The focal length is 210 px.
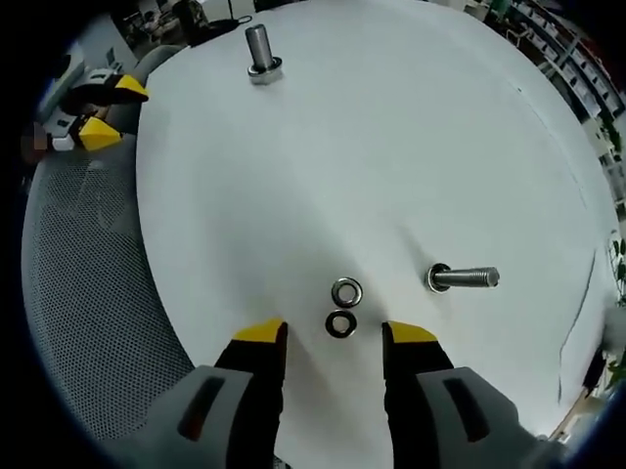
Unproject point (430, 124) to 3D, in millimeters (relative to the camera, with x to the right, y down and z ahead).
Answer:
(97, -100, 152)

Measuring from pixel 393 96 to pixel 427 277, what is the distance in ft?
0.548

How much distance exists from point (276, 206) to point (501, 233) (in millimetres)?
188

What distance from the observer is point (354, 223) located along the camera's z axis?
136 millimetres

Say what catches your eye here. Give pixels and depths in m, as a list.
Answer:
- thin threaded stud [464, 278]: 0.087 m

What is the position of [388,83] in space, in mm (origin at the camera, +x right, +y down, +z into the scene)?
(65, -155, 164)

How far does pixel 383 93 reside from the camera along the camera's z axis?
16.1 centimetres

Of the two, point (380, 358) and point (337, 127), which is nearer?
point (380, 358)

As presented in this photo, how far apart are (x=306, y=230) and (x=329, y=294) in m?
0.045

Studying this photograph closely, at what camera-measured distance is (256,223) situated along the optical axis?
138mm

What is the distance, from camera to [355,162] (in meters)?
0.145

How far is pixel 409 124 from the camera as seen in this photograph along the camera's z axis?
152 mm

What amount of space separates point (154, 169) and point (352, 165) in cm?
20.3

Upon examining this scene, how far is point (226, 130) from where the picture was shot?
157mm

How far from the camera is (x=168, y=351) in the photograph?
0.390 ft

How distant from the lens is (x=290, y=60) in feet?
0.584

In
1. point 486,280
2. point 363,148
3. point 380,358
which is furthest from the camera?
point 363,148

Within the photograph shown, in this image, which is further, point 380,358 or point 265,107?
point 265,107
